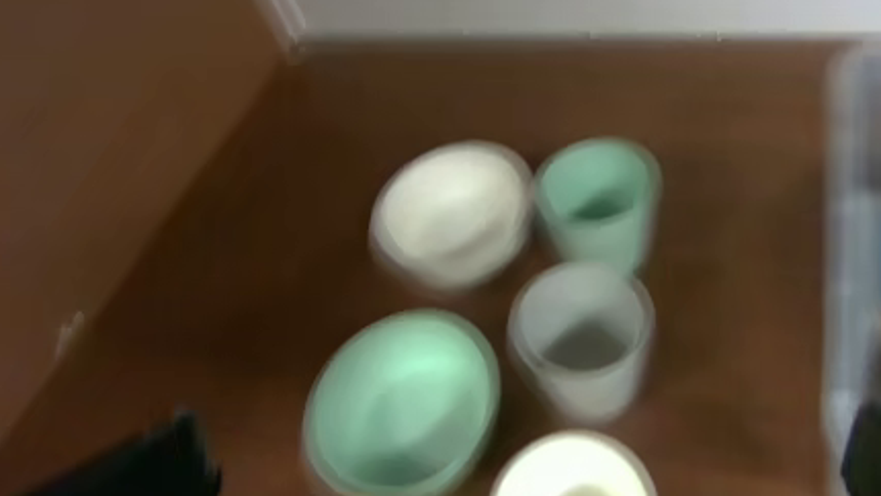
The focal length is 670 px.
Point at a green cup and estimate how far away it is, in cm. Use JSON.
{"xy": [601, 177], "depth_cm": 47.9}
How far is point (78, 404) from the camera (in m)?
0.51
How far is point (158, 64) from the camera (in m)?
0.61
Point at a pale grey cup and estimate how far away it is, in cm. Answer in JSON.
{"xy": [582, 310], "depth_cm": 42.4}
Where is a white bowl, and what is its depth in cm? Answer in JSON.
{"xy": [449, 216], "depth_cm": 55.7}
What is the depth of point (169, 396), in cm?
49.8
